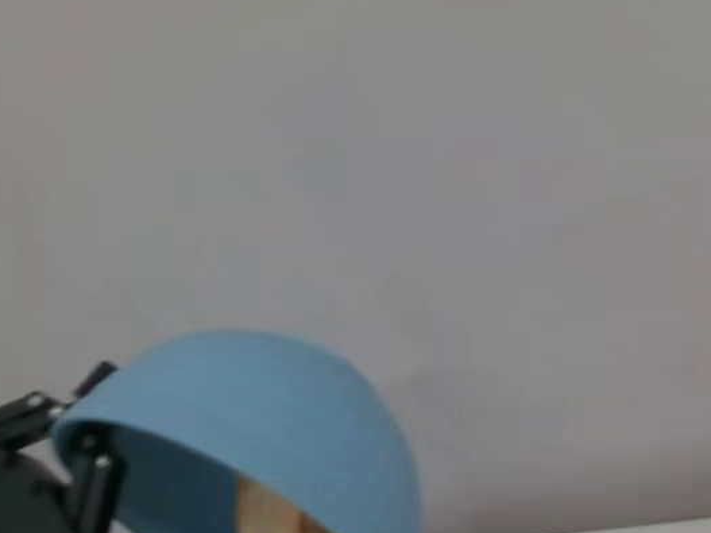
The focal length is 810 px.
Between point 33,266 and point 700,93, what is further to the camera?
point 33,266

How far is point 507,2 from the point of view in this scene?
40.7 centimetres

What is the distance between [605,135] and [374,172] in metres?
0.129

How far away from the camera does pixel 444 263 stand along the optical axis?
1.649ft

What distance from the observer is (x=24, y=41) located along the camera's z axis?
48.5 centimetres

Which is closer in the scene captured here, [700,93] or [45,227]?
[700,93]

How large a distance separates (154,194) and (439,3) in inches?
8.61

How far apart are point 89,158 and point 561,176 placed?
0.950 feet

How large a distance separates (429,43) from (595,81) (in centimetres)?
8.6

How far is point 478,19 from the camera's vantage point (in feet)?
1.362

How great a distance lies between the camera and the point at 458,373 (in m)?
0.545

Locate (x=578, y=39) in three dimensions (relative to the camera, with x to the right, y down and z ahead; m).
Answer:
(0.110, -0.112, 0.409)

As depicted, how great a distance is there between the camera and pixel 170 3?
17.51 inches

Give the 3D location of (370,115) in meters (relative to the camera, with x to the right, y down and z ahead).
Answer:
(0.008, -0.084, 0.459)

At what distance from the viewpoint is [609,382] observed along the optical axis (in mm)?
522

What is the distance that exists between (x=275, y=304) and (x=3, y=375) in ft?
0.965

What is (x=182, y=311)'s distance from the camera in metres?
0.583

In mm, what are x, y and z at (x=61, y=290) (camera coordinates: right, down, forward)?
(-217, 18, 608)

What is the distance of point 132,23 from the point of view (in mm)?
455

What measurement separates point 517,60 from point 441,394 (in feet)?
0.777
